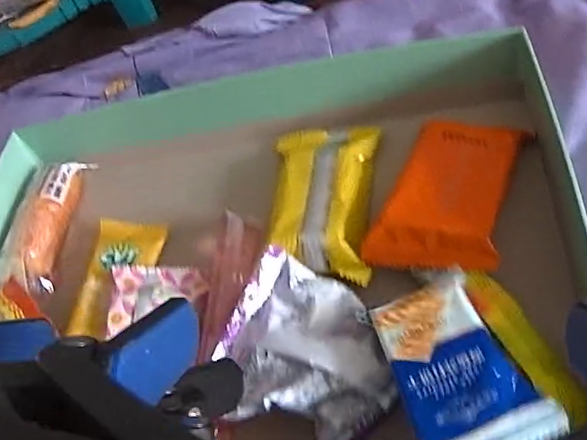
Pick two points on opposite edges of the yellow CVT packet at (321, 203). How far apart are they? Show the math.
Real size ≈ 5.4 cm
Opposite edges: (274, 200), (368, 206)
Size in the image = √((368 − 274)² + (206 − 200)²) = 94 px
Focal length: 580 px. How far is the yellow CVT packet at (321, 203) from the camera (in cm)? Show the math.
Depth = focal length × real size ÷ size in the image = 580 × 5.4 ÷ 94 = 33.3 cm
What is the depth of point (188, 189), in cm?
37.4
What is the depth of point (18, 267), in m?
0.323
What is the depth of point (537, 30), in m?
0.405
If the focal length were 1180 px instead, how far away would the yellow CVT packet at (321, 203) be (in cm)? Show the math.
Depth = focal length × real size ÷ size in the image = 1180 × 5.4 ÷ 94 = 67.8 cm
